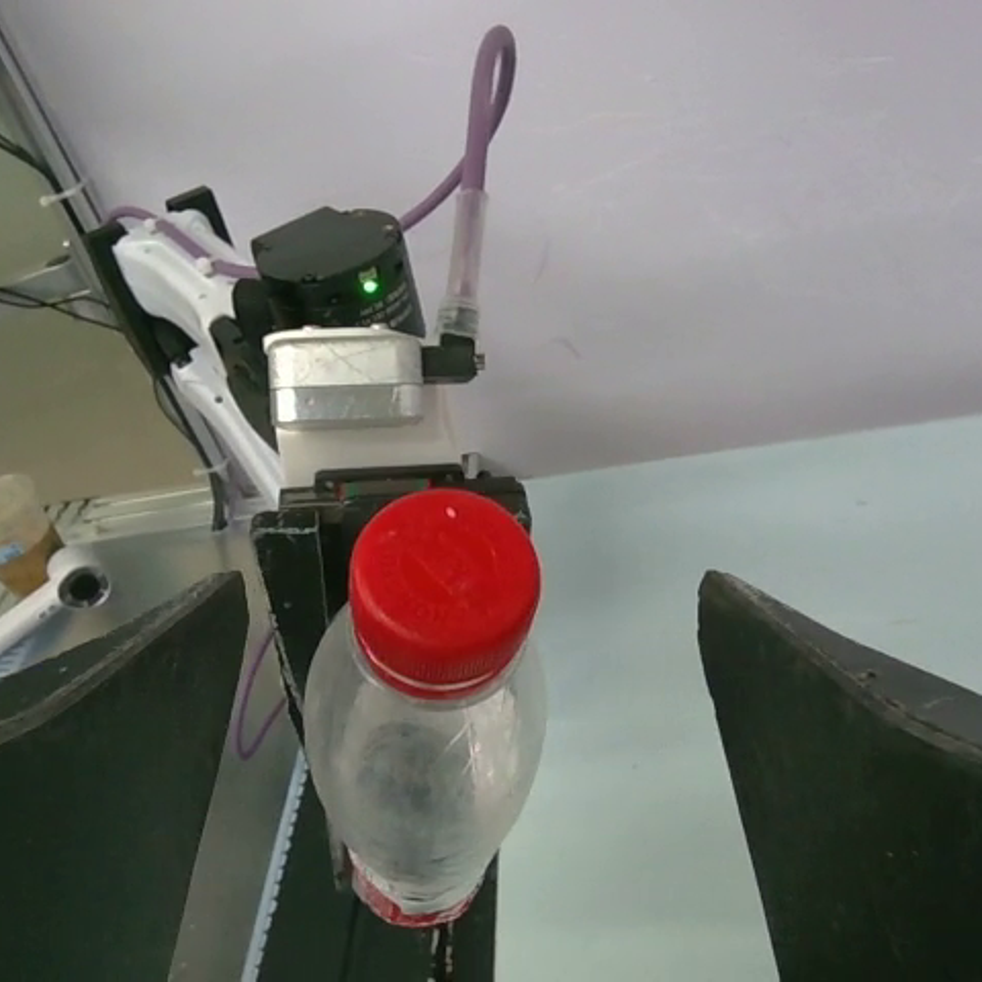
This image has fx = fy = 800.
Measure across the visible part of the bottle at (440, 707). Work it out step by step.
Real size ≈ 5.6 cm
Endpoints: (305, 707), (545, 707)
Size in the image = 545 - 305 = 240 px
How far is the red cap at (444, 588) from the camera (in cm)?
13.9
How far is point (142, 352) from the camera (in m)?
0.57
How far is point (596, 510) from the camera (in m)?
0.80
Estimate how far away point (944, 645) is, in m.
0.59
